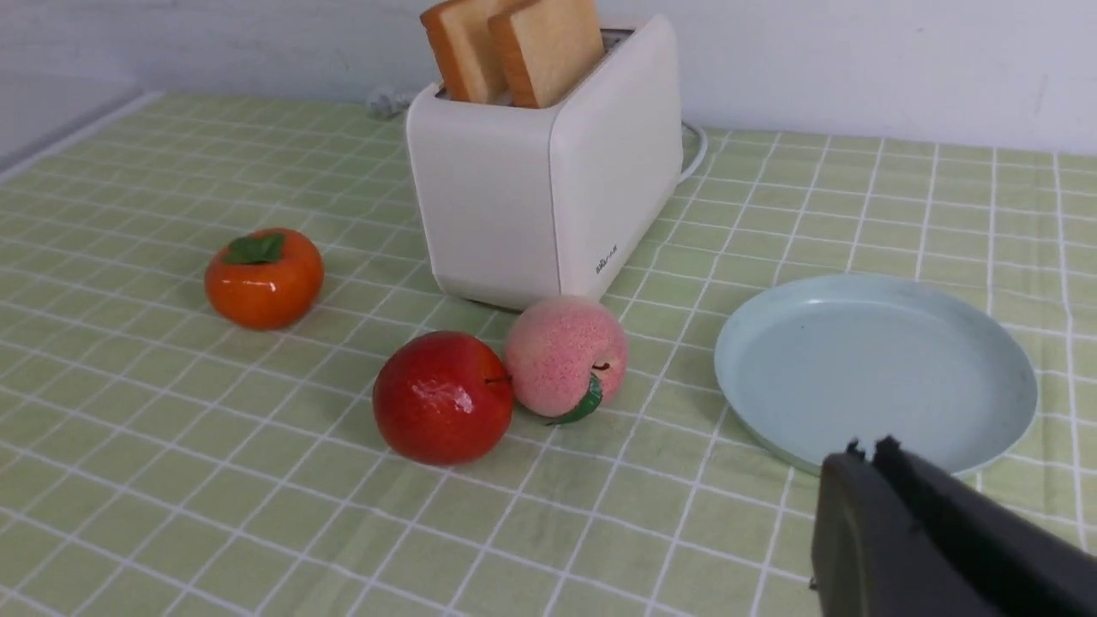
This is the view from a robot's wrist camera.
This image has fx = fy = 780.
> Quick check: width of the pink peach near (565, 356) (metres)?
0.08 metres
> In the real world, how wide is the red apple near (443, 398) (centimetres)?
8 centimetres
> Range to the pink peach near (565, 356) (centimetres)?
46 centimetres
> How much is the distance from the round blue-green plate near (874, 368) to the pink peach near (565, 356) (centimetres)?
21 centimetres
